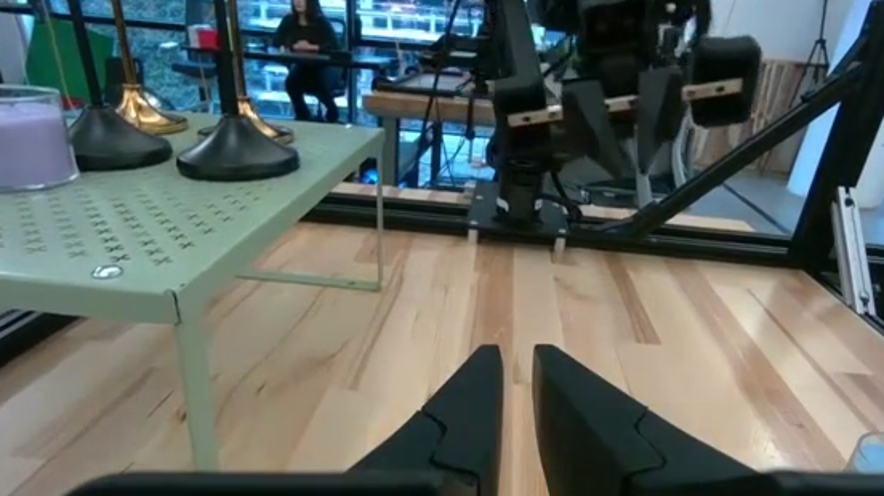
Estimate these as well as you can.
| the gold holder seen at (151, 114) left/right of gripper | Left. |
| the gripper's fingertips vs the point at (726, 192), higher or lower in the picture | Lower. |
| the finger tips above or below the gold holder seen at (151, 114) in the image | Below. |
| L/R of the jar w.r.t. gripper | Left. |
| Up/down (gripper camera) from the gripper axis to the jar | Up. |
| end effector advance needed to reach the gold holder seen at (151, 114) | 300 mm. |
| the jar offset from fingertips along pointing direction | 148 mm. |
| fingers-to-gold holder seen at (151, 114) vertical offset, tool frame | 43 mm up. |
